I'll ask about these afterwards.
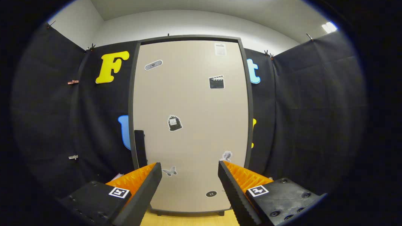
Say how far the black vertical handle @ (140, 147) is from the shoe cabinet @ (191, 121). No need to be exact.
roughly 18 centimetres
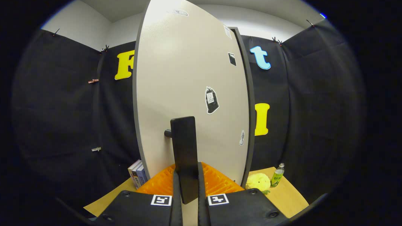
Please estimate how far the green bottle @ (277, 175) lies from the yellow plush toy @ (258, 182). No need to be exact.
Approximately 13 centimetres.
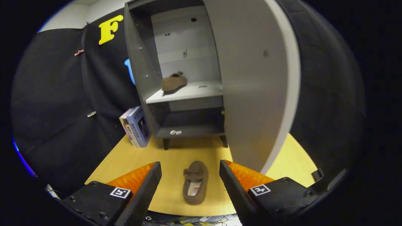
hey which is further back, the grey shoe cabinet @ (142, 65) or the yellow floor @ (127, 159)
The yellow floor sits farther back.
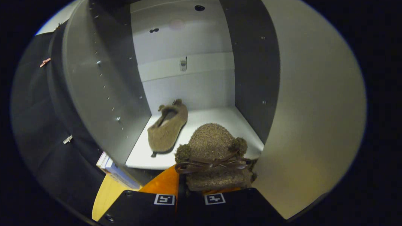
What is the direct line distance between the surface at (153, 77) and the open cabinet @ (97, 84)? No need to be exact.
~24 centimetres
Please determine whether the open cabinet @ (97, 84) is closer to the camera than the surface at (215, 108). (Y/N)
Y
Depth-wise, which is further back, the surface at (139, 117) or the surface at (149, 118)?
It would be the surface at (149, 118).
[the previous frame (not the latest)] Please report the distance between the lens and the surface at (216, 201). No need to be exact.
I'd say 33 centimetres.
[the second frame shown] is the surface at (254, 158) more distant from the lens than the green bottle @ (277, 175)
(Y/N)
Y
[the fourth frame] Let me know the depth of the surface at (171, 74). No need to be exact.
Roughly 40 centimetres from the viewpoint.
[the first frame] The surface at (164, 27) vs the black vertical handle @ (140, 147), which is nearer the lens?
The black vertical handle @ (140, 147) sits closer.
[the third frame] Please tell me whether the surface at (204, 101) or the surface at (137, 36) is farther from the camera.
The surface at (204, 101) lies farther out.
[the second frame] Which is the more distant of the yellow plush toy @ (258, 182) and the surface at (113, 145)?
Probably the surface at (113, 145).
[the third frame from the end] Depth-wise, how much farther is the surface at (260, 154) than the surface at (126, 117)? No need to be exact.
Roughly 14 centimetres farther from the camera.
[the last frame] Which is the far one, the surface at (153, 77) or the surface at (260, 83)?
Probably the surface at (153, 77).
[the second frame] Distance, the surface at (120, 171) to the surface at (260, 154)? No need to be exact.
~120 centimetres
